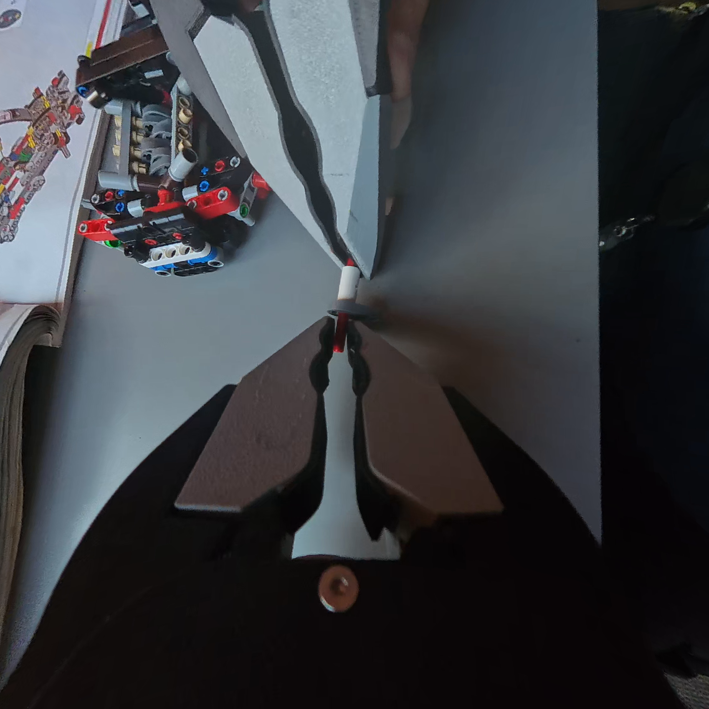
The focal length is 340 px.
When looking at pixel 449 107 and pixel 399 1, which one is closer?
pixel 399 1

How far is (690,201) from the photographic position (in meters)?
0.144

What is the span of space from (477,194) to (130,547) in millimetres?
168

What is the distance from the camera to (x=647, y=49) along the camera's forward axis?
0.683 feet

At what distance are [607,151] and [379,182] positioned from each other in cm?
14.7

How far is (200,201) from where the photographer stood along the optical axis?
14.8cm

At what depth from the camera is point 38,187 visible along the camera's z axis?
8.15 inches

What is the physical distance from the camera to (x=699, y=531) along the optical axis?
165 millimetres

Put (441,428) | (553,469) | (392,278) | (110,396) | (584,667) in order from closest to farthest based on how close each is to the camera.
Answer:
(584,667)
(441,428)
(553,469)
(392,278)
(110,396)

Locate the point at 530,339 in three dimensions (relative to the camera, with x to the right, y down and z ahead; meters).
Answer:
(0.070, -0.006, 0.137)

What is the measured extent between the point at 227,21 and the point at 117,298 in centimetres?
14.6

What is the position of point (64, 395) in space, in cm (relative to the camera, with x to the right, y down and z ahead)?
(-16.5, 2.3, 18.5)

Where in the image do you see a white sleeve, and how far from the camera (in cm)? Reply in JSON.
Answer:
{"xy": [348, 283], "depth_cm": 14.0}

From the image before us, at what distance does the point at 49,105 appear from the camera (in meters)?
0.219

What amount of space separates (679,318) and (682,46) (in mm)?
174

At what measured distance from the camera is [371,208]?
122mm

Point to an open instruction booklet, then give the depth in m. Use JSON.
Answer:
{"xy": [6, 170], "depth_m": 0.216}

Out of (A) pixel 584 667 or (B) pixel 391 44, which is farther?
(B) pixel 391 44

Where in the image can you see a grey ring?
(347,309)

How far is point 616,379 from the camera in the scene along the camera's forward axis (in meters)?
0.169

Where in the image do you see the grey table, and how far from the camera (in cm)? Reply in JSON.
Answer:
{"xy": [184, 365], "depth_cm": 17.1}
